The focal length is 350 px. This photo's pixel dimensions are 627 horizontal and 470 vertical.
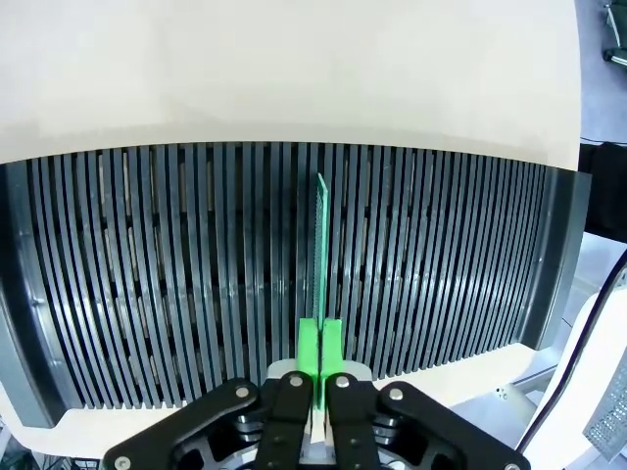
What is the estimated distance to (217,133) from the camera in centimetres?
20.2

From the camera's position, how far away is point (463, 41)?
226 millimetres

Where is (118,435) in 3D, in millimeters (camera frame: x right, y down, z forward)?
(-170, 167, 239)

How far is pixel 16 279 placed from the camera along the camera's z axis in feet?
0.515

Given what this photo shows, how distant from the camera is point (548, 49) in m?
0.248

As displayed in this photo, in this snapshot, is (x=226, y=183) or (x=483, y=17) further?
(x=483, y=17)

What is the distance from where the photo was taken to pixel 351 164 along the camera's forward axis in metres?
0.208

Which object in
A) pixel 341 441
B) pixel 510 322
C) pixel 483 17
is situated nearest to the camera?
pixel 341 441

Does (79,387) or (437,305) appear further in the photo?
(437,305)

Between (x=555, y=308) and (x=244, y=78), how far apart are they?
0.334 metres

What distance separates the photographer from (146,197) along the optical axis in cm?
17.9

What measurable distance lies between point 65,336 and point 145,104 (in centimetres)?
15.7

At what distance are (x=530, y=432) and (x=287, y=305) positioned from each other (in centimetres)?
55.0

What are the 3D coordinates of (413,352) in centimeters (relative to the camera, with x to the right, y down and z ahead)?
(8.1, 8.9, 26.8)

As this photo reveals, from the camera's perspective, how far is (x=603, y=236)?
0.691 meters

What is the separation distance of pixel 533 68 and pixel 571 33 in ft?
0.316

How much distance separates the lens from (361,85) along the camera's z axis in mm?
217

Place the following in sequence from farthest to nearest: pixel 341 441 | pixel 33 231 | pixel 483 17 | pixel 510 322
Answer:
pixel 510 322 > pixel 483 17 > pixel 33 231 > pixel 341 441

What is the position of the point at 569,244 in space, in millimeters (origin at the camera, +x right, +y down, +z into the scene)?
(233, 1, 260)

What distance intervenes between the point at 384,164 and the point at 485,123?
113 mm

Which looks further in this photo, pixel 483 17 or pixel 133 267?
pixel 483 17

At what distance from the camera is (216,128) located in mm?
201

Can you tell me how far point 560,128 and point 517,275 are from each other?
15.9 cm
